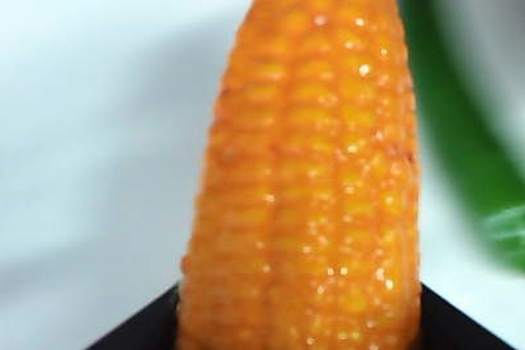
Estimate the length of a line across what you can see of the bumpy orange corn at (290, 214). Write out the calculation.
Physical span ~ 3.9 cm
Opposite edges: (197, 214), (415, 214)
Span in pixels = 415 - 197 = 218 px
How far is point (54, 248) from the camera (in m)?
0.209
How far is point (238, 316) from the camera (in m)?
0.096
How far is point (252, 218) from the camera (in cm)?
9.8
